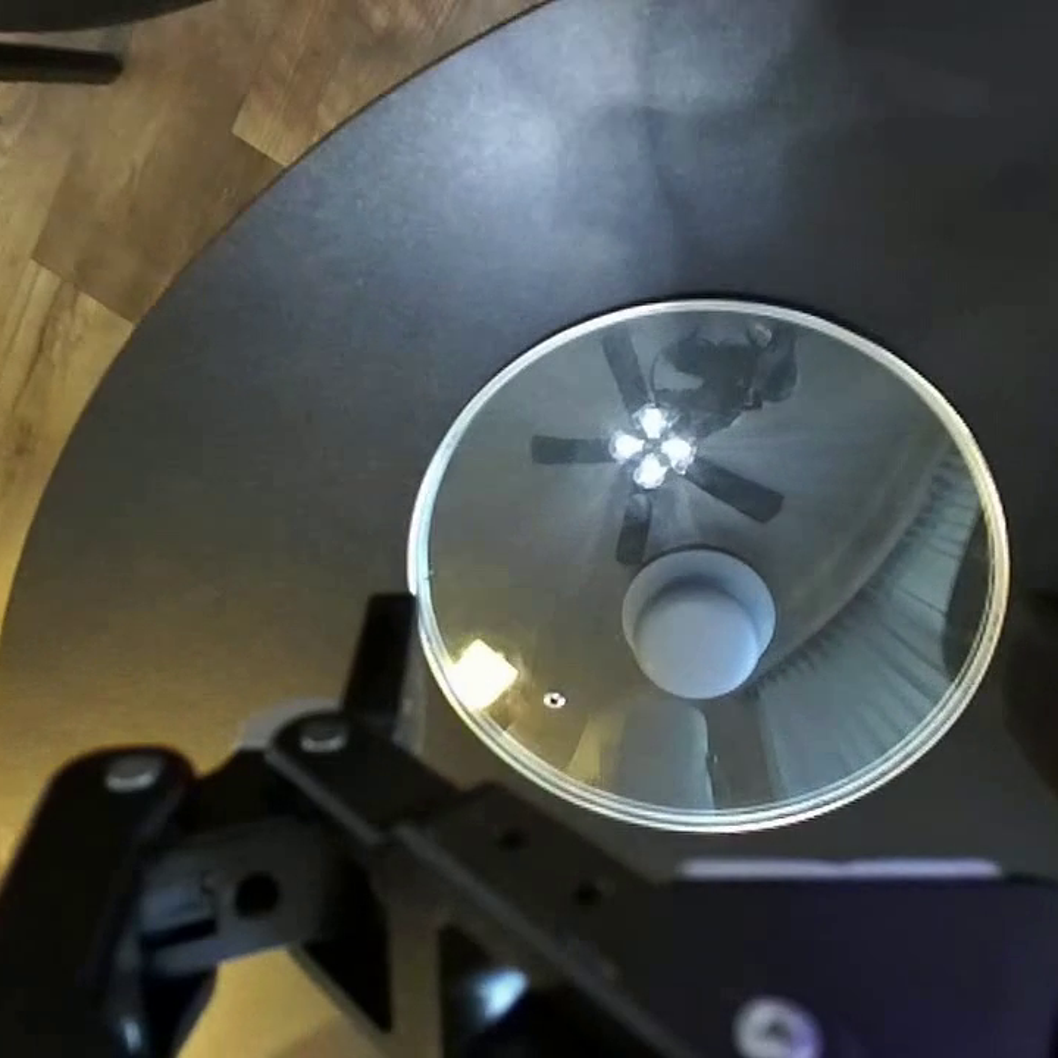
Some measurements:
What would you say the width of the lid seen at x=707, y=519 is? My estimate is 27.0 cm.
